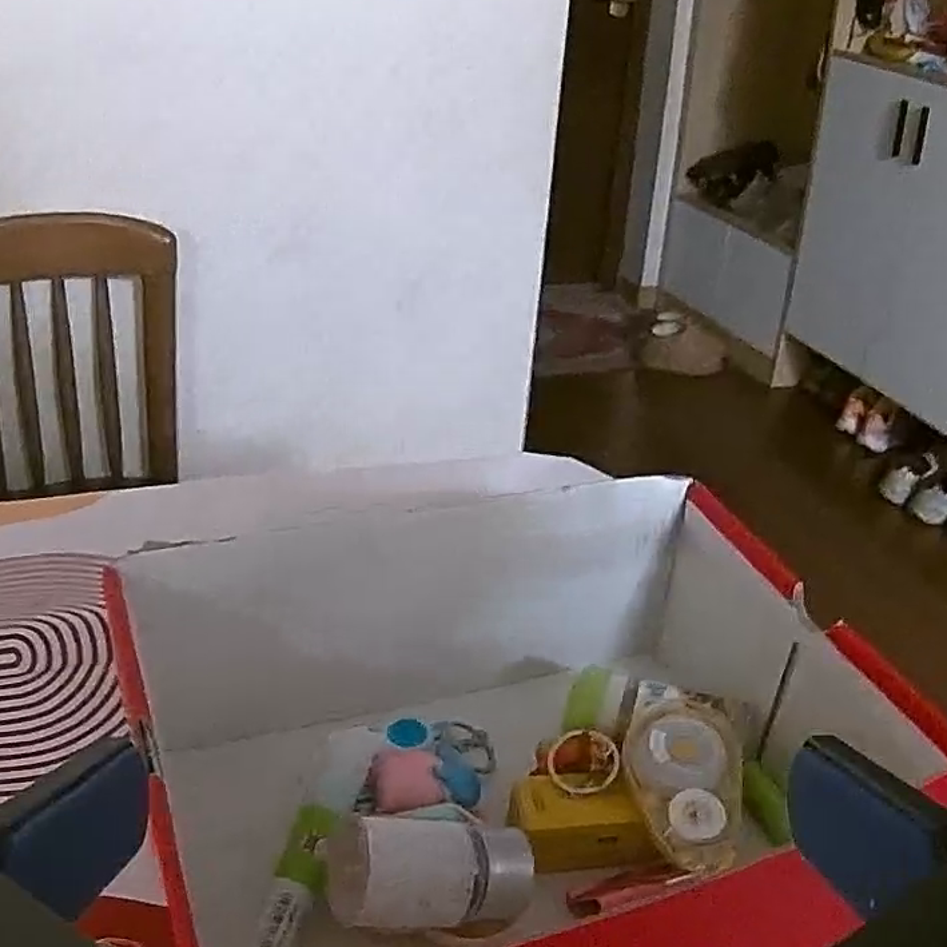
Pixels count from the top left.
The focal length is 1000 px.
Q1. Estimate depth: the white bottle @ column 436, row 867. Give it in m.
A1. 0.33

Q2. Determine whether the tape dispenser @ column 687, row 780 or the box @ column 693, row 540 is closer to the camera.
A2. tape dispenser

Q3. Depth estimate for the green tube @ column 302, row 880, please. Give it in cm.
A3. 36

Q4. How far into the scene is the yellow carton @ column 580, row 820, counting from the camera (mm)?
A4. 387

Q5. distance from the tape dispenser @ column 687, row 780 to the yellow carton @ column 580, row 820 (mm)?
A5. 46

